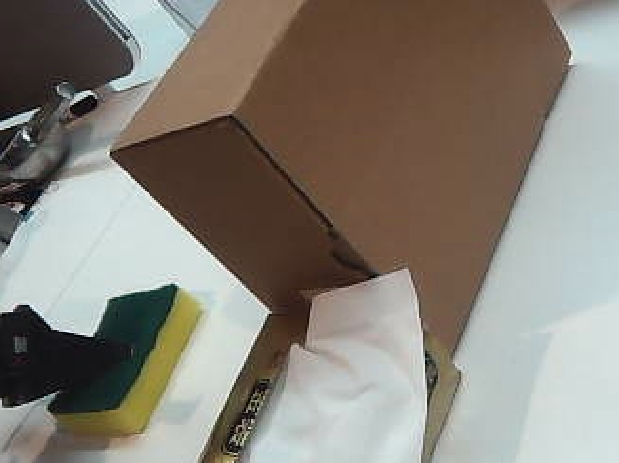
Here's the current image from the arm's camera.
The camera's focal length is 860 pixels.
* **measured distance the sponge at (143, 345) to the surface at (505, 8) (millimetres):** 307
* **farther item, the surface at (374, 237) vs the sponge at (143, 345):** sponge at (143, 345)
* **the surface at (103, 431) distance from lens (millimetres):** 567
